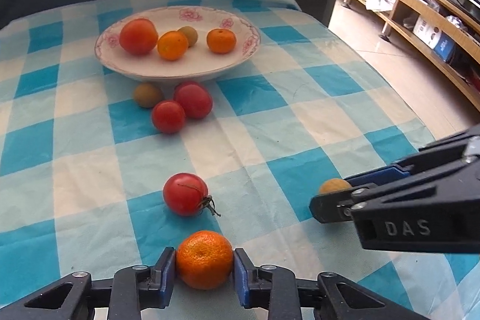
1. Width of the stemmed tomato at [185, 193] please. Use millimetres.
30 millimetres
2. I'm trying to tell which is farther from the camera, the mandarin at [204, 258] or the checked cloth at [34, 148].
The checked cloth
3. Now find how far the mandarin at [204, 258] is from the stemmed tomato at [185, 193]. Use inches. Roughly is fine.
2 inches
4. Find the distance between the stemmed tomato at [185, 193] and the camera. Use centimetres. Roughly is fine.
17 centimetres
